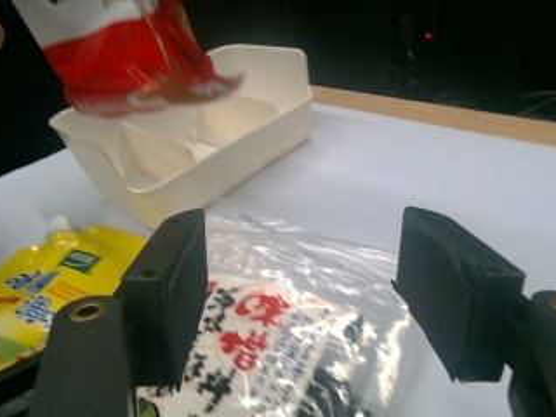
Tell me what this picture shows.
Two black gripper fingers are positioned over a clear plastic package with red and black printed characters, with a yellow pouch, a cream divided container and a raised red and white packet nearby.
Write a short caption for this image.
Robot gripper above packaged goods on a table
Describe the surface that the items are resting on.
The items are on a white tabletop with a light wooden strip along its far edge.
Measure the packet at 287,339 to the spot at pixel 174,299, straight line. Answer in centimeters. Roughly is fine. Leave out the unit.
13
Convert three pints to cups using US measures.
Three US pints equal six US cups.
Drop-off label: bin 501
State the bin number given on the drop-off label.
Bin 501
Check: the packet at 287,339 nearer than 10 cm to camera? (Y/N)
N
